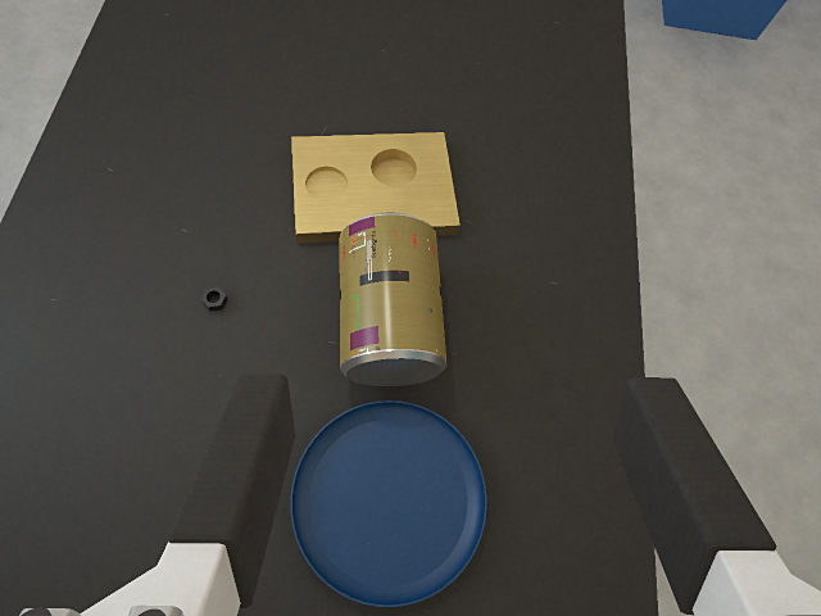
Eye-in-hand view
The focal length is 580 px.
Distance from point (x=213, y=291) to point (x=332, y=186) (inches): 5.2
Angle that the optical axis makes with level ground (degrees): 66
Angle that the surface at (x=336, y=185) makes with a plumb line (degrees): 90
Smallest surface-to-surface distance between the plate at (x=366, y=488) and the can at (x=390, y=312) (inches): 0.5
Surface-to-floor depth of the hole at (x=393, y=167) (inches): 0.5
